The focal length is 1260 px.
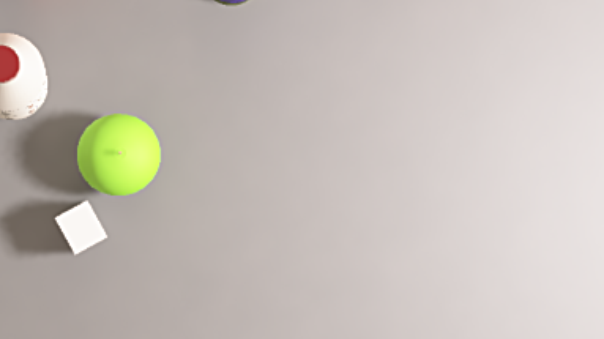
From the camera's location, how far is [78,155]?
1.168 meters

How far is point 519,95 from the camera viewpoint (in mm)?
1292

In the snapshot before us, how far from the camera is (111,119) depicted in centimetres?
116.4

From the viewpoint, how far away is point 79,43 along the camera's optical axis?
1215mm

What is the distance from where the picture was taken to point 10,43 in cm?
105.7

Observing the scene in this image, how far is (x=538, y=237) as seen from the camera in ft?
4.233

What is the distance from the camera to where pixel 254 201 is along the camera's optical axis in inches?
48.81

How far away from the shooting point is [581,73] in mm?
1304

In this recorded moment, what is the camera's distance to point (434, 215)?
4.171 ft

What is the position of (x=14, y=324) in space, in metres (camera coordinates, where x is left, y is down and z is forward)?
(0.270, 0.146, 1.196)
